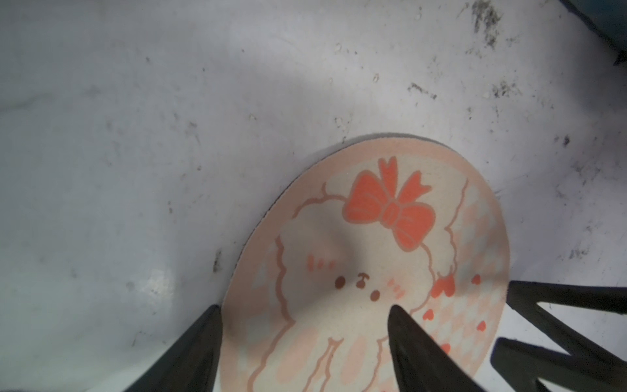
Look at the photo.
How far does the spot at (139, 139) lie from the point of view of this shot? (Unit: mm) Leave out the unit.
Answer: 77
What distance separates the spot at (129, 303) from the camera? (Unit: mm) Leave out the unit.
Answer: 84
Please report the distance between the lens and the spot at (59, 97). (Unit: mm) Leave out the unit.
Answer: 70
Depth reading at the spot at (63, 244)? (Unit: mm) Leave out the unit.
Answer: 75
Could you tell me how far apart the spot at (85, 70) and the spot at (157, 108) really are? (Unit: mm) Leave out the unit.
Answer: 22
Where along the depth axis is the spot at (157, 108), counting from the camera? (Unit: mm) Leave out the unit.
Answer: 77
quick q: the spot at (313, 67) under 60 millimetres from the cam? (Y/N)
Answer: N
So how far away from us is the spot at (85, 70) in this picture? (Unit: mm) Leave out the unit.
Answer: 70
